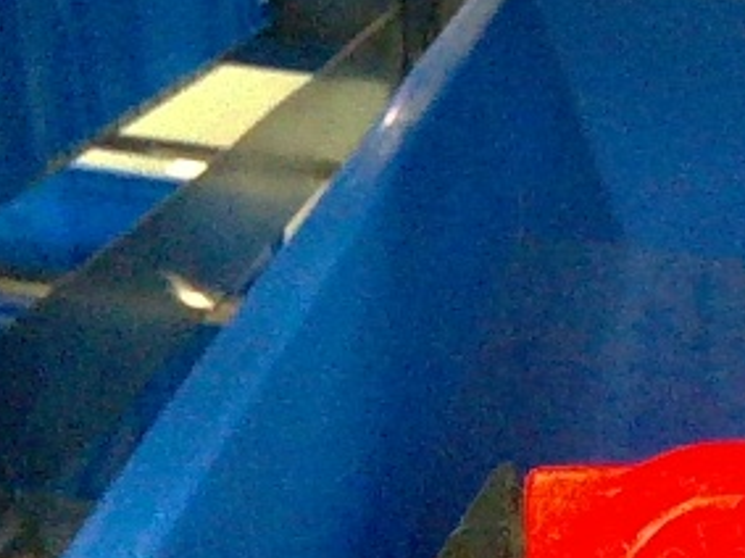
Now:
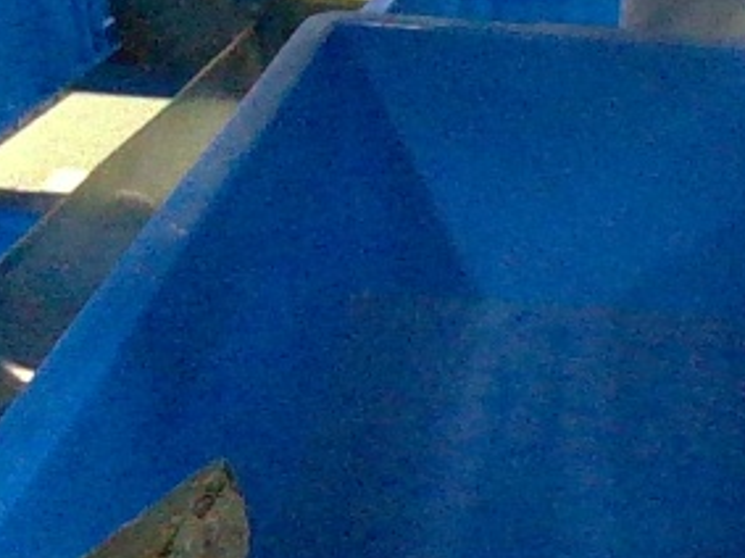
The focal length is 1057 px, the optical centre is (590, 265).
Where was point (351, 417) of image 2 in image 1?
[516, 334]
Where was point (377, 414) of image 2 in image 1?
[540, 334]
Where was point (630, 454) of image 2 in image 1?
out of view
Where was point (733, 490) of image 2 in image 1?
out of view
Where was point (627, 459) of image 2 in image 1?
out of view
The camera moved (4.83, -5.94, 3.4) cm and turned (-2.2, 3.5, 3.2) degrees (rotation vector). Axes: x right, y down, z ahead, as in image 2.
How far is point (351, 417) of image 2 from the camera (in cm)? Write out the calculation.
Same point in image 1: (516, 334)
Lens distortion: small
Without the rotation = (516, 334) rotated by (2.2, -3.5, -3.2) degrees = (454, 299)
Parallax in y = 299 - 417 = -118 px
Pixels from centre = 299 - 265 = 34 px
Depth = (focal length * move down - pixels from centre * move ahead) / parallax = (1057 * (-5.94) - 34 * 3.4) / (-118) = (-6278.58 - 115.6) / (-118) = -6394.18 / (-118) = 54.2 cm
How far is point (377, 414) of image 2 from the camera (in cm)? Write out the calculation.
Same point in image 1: (540, 334)
Lens distortion: small
Without the rotation = (540, 334) rotated by (2.2, -3.5, -3.2) degrees = (478, 298)
Parallax in y = 298 - 414 = -116 px
Pixels from centre = 298 - 265 = 33 px
Depth = (focal length * move down - pixels from centre * move ahead) / parallax = (1057 * (-5.94) - 33 * 3.4) / (-116) = (-6278.58 - 112.2) / (-116) = -6390.78 / (-116) = 55.1 cm
